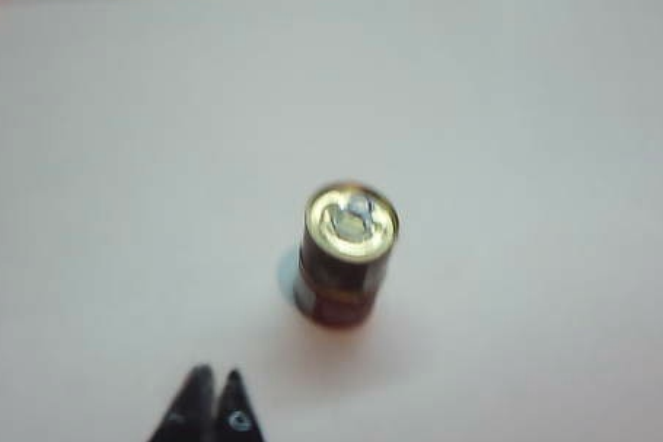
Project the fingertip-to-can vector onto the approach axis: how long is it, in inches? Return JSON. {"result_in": 9.4}
